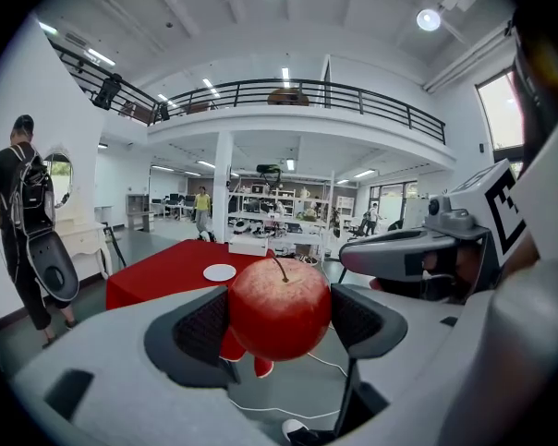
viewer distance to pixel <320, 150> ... 357 centimeters.
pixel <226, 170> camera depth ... 247 centimeters.
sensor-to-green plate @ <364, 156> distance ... Can't see any green plate.
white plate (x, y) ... <219, 272>
